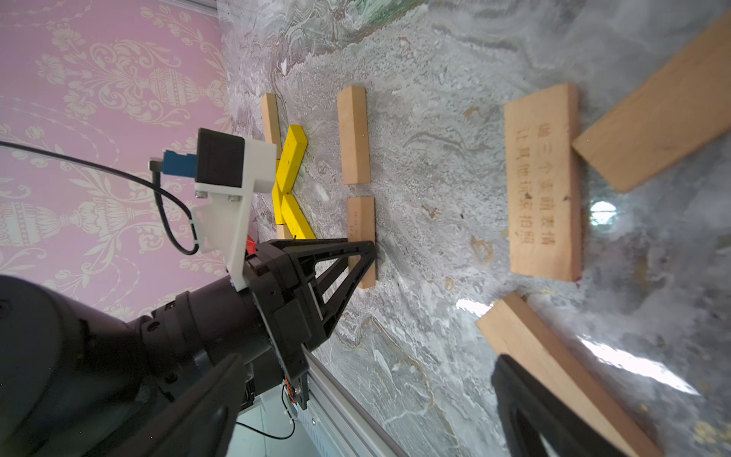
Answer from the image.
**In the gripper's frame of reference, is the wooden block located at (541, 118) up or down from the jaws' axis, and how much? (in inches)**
Go 3.0 inches up.

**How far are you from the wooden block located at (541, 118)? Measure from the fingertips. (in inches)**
4.6 inches from the fingertips.

